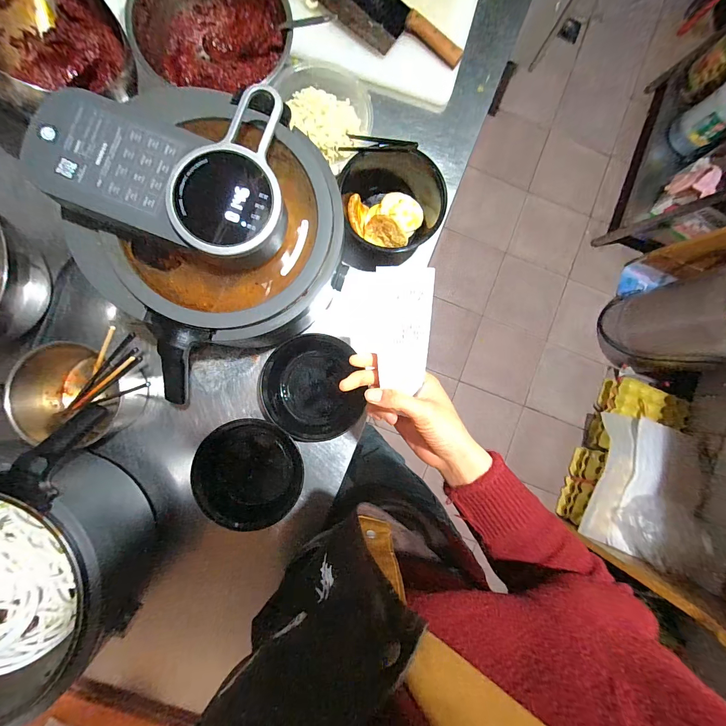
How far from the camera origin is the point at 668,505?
3.838 ft

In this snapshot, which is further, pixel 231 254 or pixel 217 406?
pixel 217 406

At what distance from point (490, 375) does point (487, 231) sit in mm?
644

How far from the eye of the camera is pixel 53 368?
0.538 metres

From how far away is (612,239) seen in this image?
59.92 inches

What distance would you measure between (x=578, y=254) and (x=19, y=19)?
186.7 cm

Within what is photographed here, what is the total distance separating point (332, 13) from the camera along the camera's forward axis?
1.930 ft

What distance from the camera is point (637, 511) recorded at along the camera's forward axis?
1191mm

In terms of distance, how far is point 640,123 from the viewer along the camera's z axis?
5.183 feet

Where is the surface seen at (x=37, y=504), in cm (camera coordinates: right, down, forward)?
(-37.3, 16.2, 38.2)

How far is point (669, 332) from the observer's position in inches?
51.23

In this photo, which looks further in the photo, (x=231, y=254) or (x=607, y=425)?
(x=607, y=425)

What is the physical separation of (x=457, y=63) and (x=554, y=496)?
1.564m

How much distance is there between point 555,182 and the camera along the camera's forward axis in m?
1.556

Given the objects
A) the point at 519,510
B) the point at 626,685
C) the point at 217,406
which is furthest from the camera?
the point at 217,406

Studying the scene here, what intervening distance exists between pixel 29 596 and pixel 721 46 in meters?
2.465

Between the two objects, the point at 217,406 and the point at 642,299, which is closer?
the point at 217,406

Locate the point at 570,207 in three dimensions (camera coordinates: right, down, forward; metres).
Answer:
(0.980, -0.732, 1.568)

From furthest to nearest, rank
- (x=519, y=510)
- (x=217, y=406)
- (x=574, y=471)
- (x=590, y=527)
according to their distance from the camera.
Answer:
1. (x=574, y=471)
2. (x=590, y=527)
3. (x=217, y=406)
4. (x=519, y=510)

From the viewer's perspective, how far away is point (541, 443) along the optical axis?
4.897ft

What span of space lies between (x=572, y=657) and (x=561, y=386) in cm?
157.3

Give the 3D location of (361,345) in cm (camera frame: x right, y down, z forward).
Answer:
(-0.3, -3.2, 61.2)

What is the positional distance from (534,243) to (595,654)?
5.476ft
